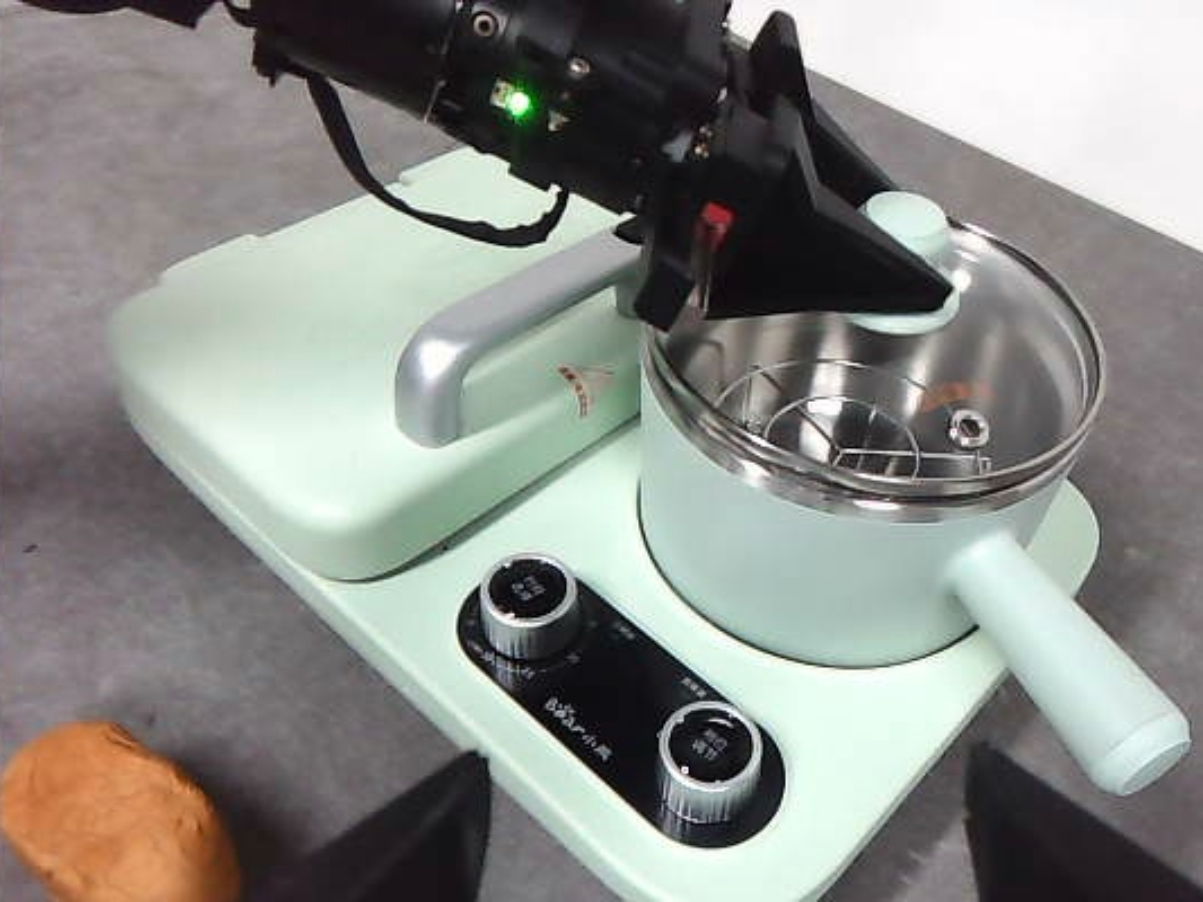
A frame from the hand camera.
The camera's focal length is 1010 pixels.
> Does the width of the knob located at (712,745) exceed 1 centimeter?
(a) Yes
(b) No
a
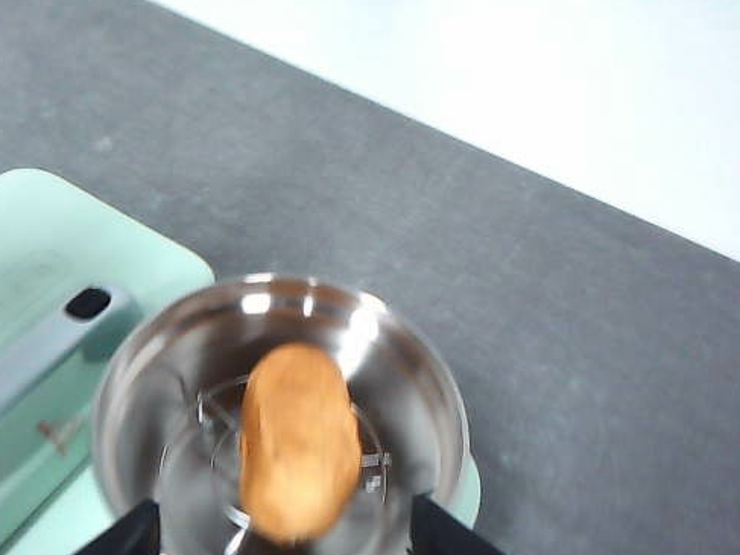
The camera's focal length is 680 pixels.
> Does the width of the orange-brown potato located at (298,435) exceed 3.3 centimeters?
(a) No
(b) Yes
b
